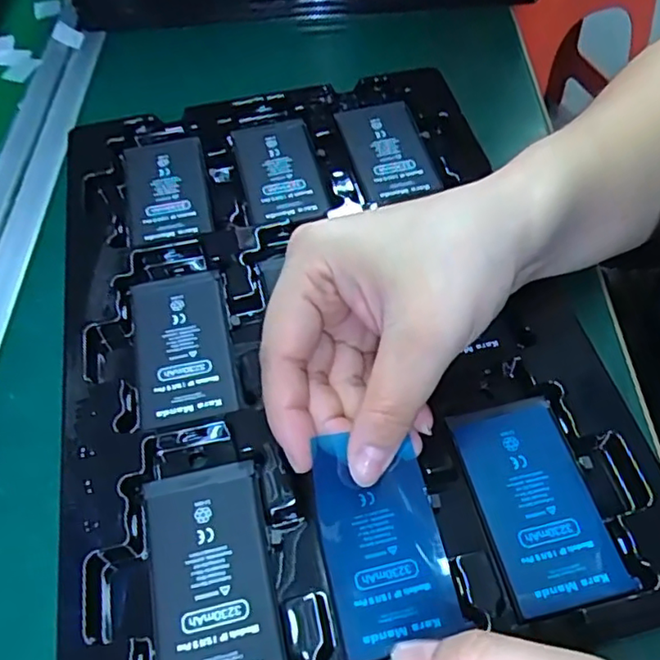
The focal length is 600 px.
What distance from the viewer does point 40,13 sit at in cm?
51.2

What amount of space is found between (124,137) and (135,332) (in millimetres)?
146

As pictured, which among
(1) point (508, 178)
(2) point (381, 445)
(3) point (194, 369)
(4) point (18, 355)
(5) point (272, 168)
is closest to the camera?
(2) point (381, 445)

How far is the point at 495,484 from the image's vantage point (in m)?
0.228

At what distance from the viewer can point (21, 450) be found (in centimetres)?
26.8

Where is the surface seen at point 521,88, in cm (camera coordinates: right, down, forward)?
(14.1, -17.5, 45.5)

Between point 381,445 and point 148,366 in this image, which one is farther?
point 148,366

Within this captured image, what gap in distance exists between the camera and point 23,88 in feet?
1.471

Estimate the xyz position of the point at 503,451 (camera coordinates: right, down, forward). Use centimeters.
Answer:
(7.0, 4.9, 23.6)

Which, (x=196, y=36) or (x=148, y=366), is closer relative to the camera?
(x=148, y=366)

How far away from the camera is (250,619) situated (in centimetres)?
20.2

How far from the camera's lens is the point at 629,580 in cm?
19.9

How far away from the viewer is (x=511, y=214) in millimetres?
221

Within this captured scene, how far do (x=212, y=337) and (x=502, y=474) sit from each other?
14.3 centimetres

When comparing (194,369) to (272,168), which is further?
(272,168)

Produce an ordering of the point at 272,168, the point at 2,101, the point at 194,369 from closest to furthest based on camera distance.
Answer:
the point at 194,369 < the point at 272,168 < the point at 2,101

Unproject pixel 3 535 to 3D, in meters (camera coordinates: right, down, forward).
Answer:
(-0.131, 0.084, 0.241)

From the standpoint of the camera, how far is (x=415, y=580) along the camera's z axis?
0.677ft

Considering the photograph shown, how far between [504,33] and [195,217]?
27.3 centimetres

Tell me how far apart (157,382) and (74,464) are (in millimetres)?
48

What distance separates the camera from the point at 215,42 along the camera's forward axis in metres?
0.476

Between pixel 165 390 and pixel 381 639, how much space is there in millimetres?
139

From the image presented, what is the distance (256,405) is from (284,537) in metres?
0.060
